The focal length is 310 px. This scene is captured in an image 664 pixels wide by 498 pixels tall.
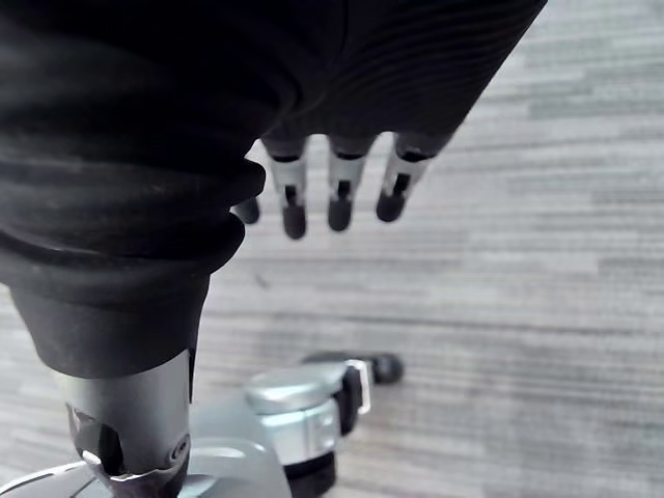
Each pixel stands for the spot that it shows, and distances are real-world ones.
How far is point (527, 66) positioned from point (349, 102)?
27.06 inches

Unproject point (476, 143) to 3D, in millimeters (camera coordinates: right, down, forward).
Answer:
(276, -208, 571)

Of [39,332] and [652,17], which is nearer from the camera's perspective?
[39,332]

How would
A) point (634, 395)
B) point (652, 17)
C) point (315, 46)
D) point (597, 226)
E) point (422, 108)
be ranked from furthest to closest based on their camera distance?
point (652, 17) > point (597, 226) > point (634, 395) > point (422, 108) > point (315, 46)

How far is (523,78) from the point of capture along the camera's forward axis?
575 mm

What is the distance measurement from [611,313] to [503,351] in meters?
0.162

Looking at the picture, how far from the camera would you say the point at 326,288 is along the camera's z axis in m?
0.584

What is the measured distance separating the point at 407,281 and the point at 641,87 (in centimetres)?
51.0

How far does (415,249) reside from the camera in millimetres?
559

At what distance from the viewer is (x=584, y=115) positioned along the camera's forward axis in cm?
53.5

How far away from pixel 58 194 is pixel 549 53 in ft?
2.561

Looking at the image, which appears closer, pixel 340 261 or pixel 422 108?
pixel 422 108

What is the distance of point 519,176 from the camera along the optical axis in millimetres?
542

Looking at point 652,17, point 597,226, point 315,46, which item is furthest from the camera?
point 652,17

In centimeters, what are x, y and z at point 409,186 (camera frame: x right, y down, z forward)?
(4.4, -3.7, 16.1)

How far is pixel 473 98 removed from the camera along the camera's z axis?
0.286 feet

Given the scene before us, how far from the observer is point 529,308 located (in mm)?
496

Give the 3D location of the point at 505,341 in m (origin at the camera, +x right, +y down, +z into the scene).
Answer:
(0.285, 0.129, 0.495)

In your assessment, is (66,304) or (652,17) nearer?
(66,304)

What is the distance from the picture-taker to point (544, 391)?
46.9cm

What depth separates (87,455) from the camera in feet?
0.418

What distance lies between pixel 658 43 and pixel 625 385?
0.583 m

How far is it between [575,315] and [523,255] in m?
0.114
